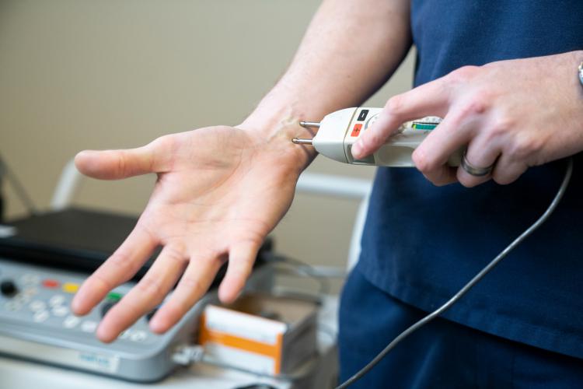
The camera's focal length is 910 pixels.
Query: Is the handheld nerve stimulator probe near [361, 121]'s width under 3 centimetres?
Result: No.
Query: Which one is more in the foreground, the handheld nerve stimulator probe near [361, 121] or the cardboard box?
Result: The handheld nerve stimulator probe.
